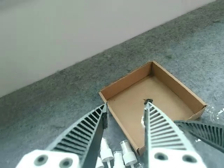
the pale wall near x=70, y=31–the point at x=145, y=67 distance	0.221 meters
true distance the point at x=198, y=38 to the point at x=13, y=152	0.556 meters
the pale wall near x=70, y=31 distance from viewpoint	0.427 meters
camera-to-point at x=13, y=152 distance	0.357 meters
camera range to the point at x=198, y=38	0.450 meters
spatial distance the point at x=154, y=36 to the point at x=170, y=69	0.147 meters
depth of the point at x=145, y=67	0.382 meters
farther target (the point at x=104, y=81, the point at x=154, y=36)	the point at x=154, y=36
